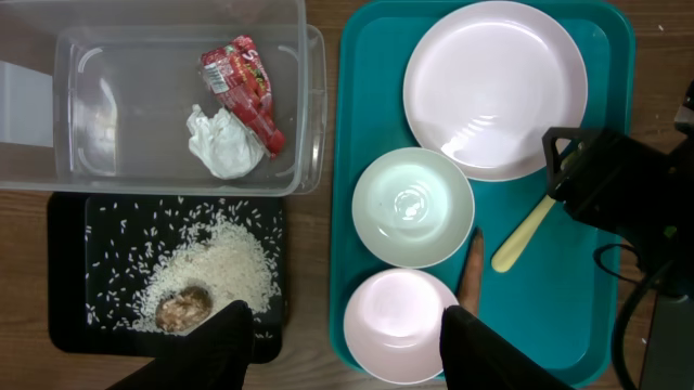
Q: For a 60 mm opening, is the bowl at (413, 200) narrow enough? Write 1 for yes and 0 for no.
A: 0
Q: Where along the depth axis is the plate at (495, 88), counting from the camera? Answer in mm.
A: 380 mm
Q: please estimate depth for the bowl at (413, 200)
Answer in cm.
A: 38.3 cm
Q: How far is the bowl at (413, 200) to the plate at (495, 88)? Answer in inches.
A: 5.9 in
